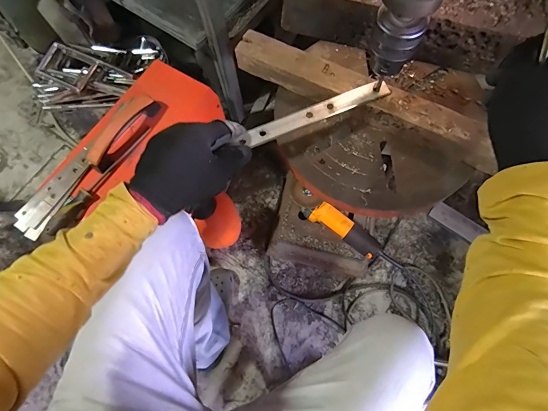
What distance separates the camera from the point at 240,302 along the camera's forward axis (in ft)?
3.33

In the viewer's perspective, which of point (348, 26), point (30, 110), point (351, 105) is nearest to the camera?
point (351, 105)

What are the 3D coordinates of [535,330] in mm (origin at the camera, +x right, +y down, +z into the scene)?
(186, 89, 242)

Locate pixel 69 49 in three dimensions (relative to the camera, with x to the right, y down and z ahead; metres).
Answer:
(-0.626, -0.478, 1.042)

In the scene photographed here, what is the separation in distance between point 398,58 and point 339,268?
2.253ft

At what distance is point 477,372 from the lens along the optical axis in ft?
0.81

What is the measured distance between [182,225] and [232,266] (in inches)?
20.28

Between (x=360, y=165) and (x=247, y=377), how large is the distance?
28.81 inches

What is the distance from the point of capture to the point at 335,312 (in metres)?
0.99

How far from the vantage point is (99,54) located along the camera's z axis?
105.3 cm

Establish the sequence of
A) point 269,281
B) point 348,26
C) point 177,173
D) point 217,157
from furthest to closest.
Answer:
point 269,281 → point 348,26 → point 217,157 → point 177,173

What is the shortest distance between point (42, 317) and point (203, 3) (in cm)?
67.8

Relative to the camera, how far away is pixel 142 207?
35.9 cm

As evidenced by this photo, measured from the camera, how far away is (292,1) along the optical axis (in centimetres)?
50.8

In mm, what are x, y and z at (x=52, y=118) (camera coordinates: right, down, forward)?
(-850, -335, 1308)

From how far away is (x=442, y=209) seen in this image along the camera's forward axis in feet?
2.93

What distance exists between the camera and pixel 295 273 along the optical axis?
103.4 cm

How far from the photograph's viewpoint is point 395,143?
19.43 inches

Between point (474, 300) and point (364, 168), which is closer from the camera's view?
point (474, 300)

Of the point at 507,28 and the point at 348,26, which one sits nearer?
the point at 507,28

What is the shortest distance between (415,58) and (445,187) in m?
0.22

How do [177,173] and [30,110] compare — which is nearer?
[177,173]

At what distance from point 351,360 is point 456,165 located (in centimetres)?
32.2
